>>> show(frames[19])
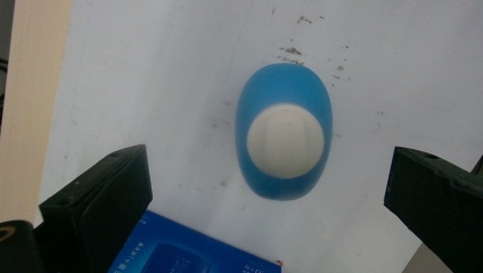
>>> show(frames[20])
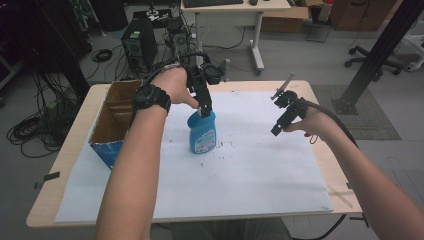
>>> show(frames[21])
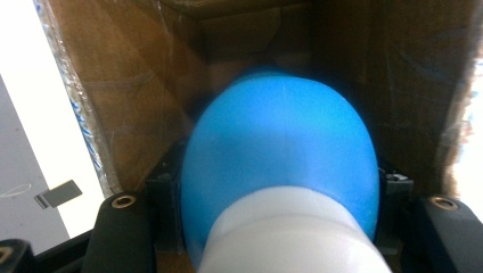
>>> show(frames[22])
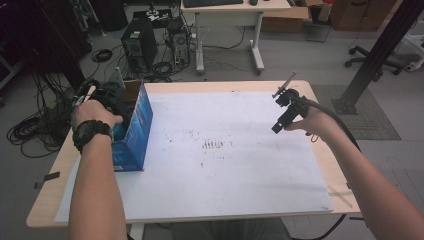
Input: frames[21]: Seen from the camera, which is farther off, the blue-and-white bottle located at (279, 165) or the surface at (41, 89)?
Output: The surface at (41, 89)
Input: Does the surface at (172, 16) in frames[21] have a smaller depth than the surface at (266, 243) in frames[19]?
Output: Yes
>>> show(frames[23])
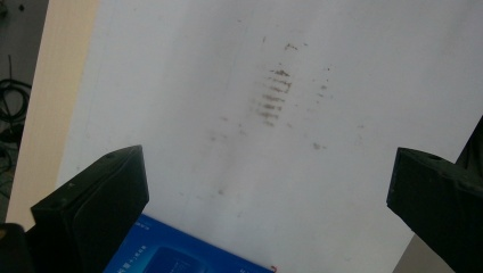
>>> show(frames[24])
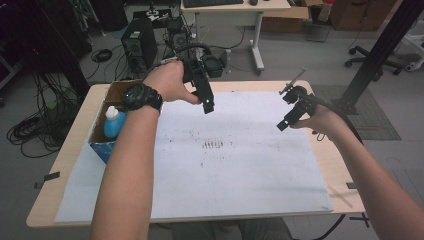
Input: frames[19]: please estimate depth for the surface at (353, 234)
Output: Around 31.3 centimetres
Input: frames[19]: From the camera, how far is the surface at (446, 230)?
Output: Around 6.9 centimetres
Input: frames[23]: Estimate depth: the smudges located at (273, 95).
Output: Around 31.9 centimetres
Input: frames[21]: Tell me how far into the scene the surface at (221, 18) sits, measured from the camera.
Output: Around 20.6 centimetres
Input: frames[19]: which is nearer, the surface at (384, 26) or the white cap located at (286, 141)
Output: The white cap located at (286, 141)
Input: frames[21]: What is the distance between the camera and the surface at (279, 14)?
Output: Around 20.3 centimetres
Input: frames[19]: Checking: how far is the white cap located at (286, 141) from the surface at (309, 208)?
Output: Around 24.3 centimetres
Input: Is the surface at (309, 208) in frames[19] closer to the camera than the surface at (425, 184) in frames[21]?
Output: No
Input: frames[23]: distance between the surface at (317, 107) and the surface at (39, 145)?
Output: Around 43.8 centimetres
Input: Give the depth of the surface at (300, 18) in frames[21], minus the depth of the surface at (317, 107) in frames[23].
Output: -11.1 centimetres
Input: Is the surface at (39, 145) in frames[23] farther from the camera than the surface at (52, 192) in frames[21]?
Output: Yes
